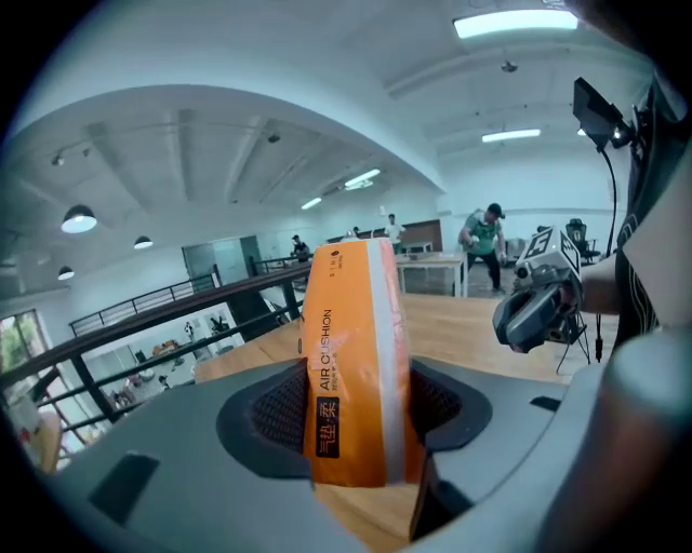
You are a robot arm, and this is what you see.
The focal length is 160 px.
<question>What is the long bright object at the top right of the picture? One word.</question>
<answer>Light</answer>
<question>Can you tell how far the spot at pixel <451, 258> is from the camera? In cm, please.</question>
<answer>182 cm.</answer>
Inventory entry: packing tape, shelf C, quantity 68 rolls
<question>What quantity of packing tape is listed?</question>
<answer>The entry lists 68 rolls of packing tape.</answer>
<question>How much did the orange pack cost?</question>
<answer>Can't tell from the photo</answer>
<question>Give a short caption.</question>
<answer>Gripper holding an orange pack indoors</answer>
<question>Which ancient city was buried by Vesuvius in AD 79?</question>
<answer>Pompeii</answer>
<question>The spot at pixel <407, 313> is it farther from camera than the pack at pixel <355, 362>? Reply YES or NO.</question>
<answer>YES.</answer>
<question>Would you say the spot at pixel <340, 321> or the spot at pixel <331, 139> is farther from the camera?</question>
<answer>The spot at pixel <331, 139>.</answer>
